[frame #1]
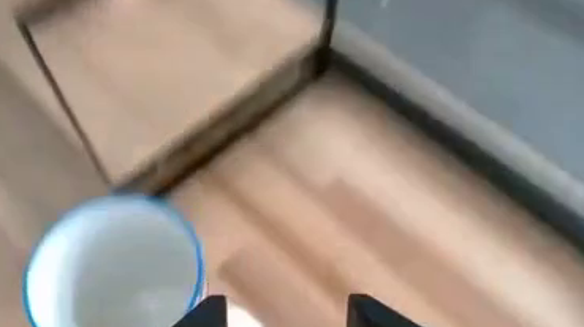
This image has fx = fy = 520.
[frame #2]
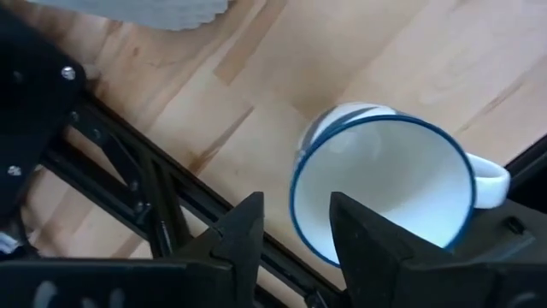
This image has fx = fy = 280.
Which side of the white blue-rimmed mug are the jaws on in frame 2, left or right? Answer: left
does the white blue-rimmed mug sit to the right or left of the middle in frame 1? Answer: left
